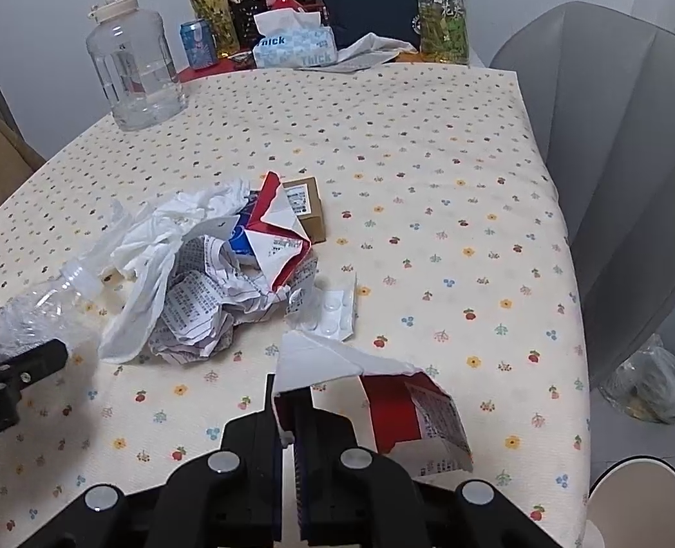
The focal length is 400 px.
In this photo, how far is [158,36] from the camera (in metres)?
0.455

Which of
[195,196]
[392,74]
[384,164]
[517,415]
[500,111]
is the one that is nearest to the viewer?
[517,415]

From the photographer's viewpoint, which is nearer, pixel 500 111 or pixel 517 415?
pixel 517 415

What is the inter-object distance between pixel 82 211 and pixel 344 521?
420 mm

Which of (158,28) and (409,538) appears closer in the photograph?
(409,538)

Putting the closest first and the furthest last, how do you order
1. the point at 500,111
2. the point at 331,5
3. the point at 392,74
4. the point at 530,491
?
the point at 530,491
the point at 500,111
the point at 392,74
the point at 331,5

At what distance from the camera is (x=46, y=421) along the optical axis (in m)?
0.187

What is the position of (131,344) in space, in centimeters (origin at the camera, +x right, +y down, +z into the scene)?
(-10.7, 3.7, 18.6)

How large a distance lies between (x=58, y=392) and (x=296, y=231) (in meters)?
0.193

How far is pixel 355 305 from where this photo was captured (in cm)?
23.9

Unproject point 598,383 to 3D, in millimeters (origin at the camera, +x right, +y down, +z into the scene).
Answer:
(392, 154, 476)

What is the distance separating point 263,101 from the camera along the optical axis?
512 mm

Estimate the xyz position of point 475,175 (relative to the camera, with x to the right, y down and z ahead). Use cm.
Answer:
(12.4, -8.6, 32.9)

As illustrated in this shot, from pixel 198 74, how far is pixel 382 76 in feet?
1.347

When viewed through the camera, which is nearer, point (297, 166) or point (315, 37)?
point (297, 166)

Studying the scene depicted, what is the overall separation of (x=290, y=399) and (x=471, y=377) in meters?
0.127

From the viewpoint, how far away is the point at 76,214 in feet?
1.173

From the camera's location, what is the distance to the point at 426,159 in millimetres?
354

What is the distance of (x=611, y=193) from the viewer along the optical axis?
491 mm

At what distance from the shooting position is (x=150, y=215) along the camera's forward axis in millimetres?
256

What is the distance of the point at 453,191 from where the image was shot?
315 mm

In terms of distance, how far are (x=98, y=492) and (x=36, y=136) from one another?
6.485ft
